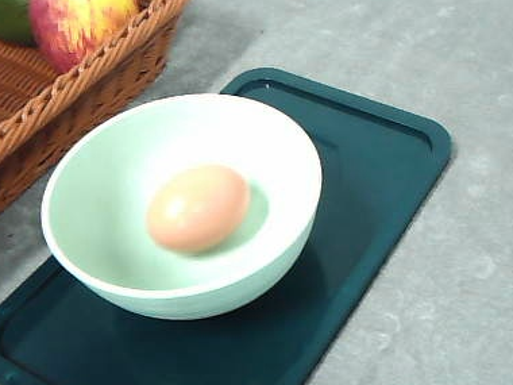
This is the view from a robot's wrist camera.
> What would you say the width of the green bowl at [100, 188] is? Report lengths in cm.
13.0 centimetres
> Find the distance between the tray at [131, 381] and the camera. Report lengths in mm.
300 millimetres
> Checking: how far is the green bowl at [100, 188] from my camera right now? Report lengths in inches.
12.7 inches
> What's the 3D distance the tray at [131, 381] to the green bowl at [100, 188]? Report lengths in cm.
10.3 centimetres
